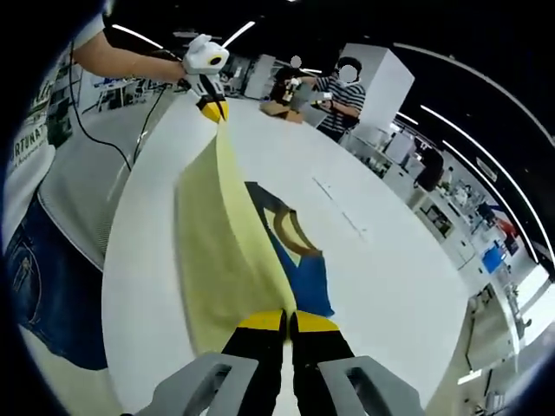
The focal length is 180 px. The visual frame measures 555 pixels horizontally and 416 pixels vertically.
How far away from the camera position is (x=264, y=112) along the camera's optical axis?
4.042ft

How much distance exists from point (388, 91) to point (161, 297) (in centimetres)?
365.8

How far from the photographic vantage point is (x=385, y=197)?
0.759 m

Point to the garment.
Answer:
(220, 251)

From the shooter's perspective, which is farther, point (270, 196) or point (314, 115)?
point (314, 115)

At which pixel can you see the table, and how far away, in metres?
[408, 286], 0.374 metres

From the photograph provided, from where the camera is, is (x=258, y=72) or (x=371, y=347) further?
(x=258, y=72)

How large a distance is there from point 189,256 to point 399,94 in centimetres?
386.3

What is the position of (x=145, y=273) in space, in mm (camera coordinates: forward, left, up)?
(203, 203, -71)

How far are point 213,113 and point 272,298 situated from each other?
0.310 metres

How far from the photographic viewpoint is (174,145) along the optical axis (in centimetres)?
47.7

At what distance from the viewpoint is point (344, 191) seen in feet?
2.011

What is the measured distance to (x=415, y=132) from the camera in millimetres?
3902

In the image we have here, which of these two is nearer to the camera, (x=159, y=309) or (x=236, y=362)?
(x=236, y=362)

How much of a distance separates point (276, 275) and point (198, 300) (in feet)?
0.442

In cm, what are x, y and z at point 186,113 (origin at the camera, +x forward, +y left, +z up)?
(75.7, 53.2, 60.0)

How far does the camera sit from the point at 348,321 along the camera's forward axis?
257 mm

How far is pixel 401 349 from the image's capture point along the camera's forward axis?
0.763ft

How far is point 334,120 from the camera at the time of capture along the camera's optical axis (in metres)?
1.368
